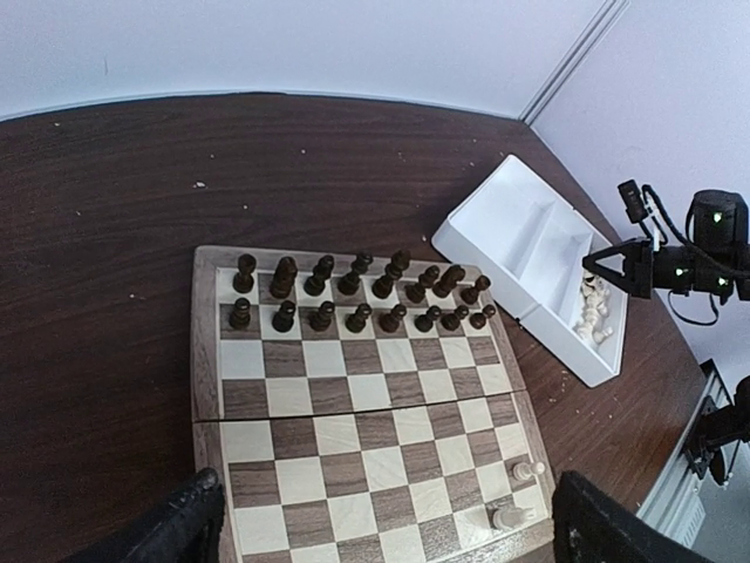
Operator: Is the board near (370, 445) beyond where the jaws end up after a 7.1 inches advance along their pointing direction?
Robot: No
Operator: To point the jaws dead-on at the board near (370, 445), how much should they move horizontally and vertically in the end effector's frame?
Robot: 0.5 inches left, 4.8 inches down
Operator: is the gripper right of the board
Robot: Yes
